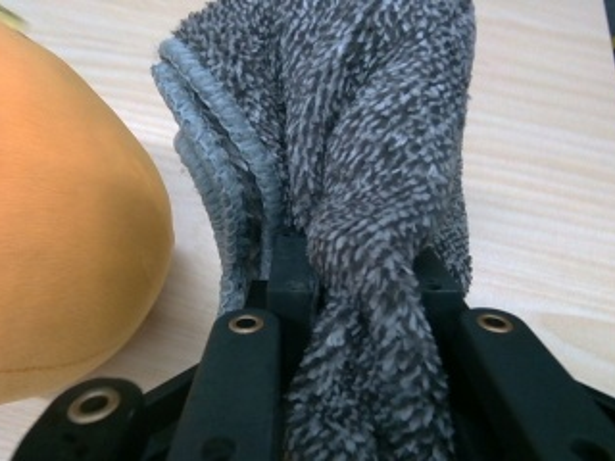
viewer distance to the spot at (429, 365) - 0.068 metres.
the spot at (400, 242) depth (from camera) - 0.076 metres.
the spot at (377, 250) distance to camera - 0.074 metres.
